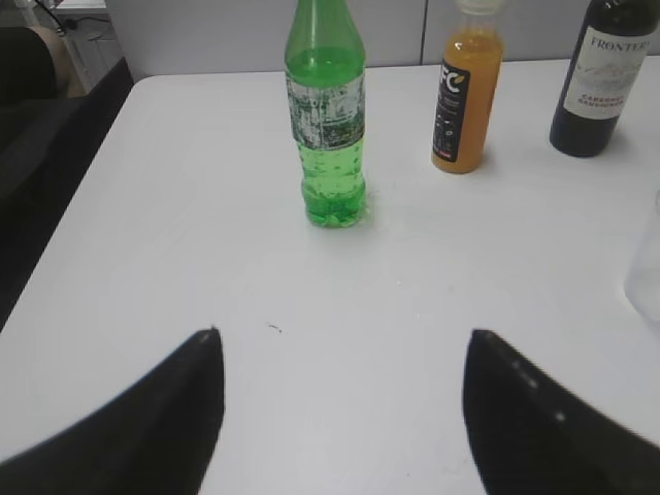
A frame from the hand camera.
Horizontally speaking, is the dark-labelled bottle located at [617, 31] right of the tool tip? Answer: yes
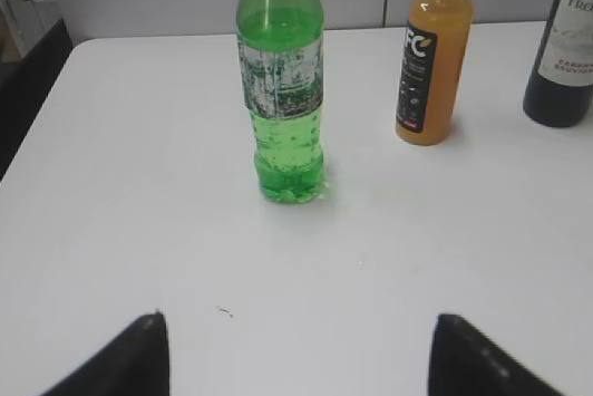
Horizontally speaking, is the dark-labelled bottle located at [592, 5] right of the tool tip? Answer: yes
